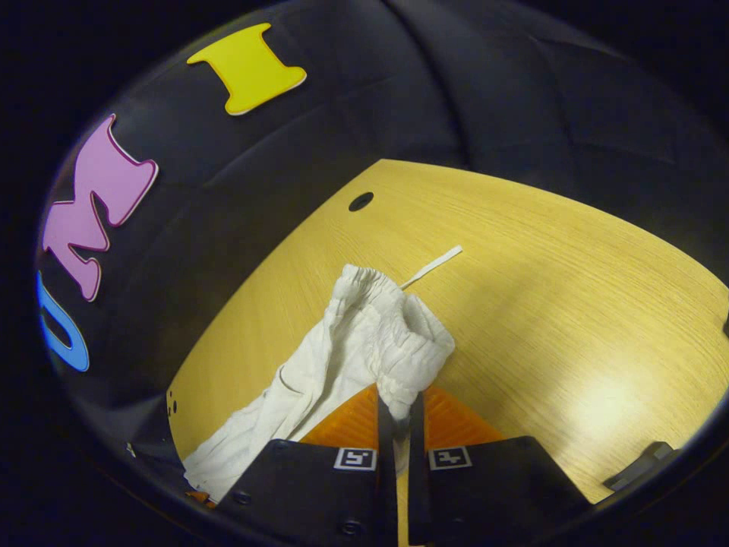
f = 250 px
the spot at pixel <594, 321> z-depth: 4.8 in
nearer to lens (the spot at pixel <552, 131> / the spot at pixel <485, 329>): the spot at pixel <485, 329>
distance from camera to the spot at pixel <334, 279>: 13.9 in
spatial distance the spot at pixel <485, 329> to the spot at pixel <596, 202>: 22.5 in
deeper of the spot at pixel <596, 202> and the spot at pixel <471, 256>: the spot at pixel <596, 202>
